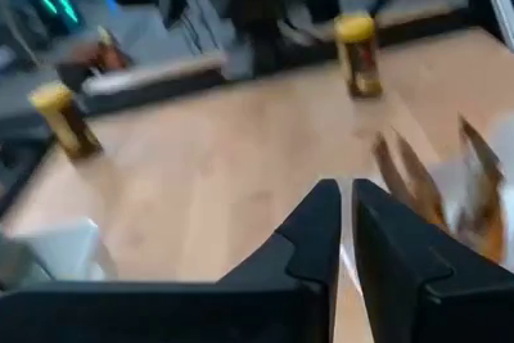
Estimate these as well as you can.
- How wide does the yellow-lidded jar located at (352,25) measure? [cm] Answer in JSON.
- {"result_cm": 4.9}
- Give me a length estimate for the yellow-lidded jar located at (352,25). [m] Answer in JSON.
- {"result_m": 0.110}
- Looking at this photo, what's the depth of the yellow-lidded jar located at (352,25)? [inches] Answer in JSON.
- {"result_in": 20.9}
